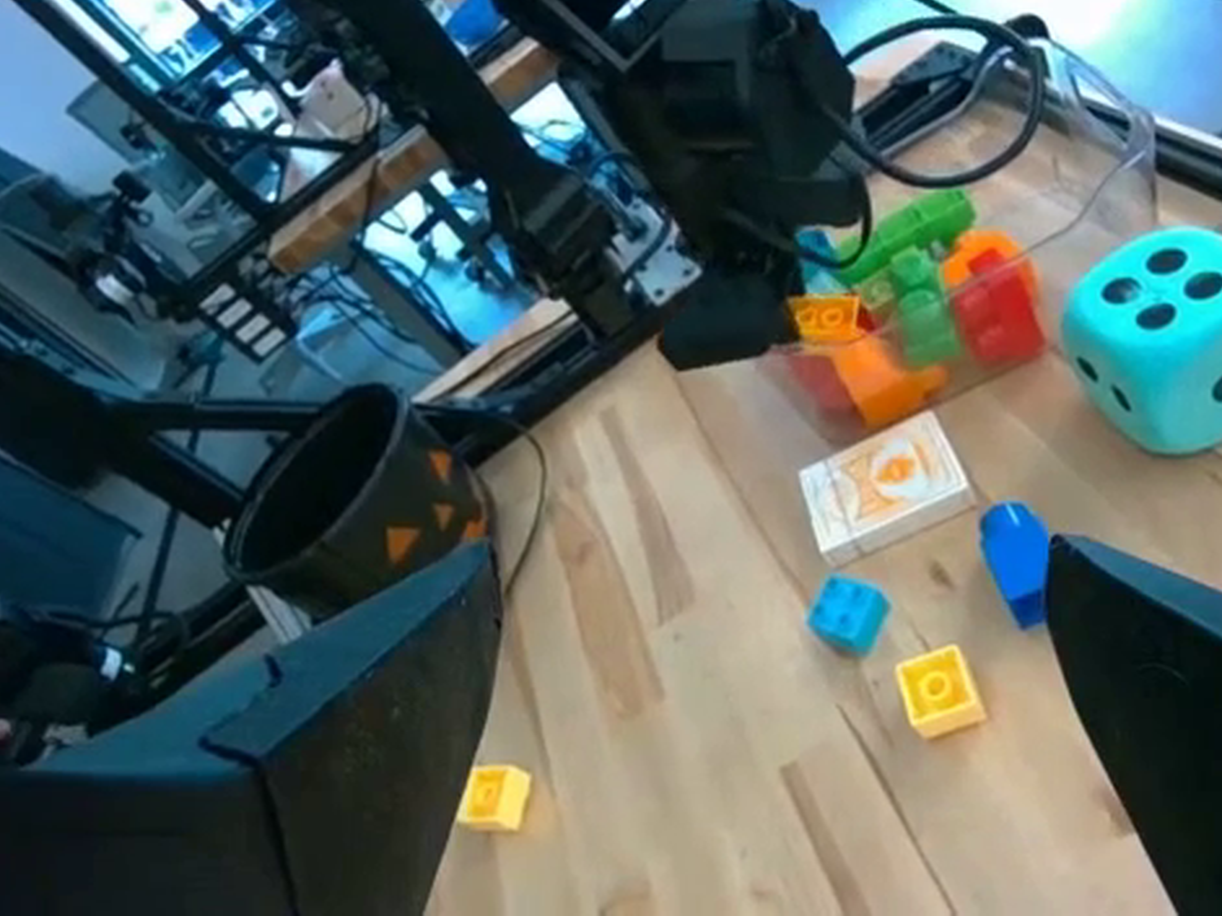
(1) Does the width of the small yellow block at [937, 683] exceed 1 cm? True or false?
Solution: true
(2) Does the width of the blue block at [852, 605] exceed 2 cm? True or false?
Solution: true
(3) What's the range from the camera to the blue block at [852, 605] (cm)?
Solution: 45.3 cm
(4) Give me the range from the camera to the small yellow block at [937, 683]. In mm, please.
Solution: 404 mm
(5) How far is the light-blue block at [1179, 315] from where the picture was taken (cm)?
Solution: 38.5 cm
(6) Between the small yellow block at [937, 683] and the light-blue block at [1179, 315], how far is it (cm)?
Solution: 20.5 cm
